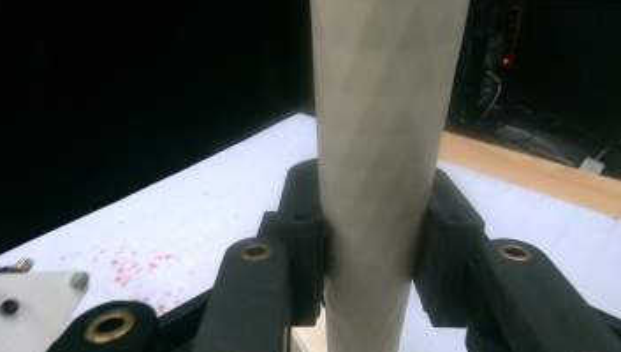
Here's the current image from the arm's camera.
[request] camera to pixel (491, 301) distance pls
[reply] 6.5 cm
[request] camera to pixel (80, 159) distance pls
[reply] 95.3 cm
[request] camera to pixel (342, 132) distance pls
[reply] 6.9 cm
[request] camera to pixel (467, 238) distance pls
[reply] 7.6 cm
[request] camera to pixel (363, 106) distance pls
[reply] 6.4 cm
